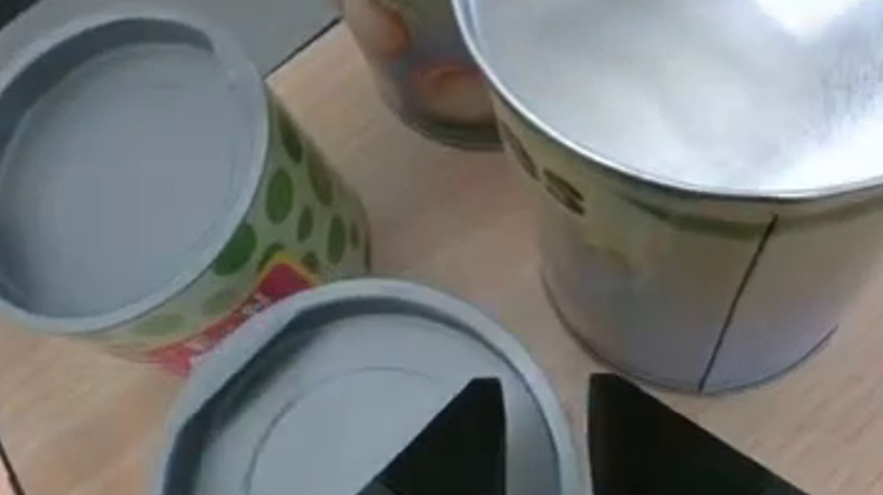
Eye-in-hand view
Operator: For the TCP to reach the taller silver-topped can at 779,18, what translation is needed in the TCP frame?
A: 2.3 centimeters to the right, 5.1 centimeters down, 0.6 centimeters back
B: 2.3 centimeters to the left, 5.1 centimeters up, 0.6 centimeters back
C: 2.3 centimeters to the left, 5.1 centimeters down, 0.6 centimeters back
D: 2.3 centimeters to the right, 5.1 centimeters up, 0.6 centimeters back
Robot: D
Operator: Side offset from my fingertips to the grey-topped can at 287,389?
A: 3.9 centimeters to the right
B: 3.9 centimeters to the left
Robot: B
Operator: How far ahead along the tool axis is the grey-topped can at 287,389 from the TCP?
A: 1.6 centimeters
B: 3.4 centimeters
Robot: A
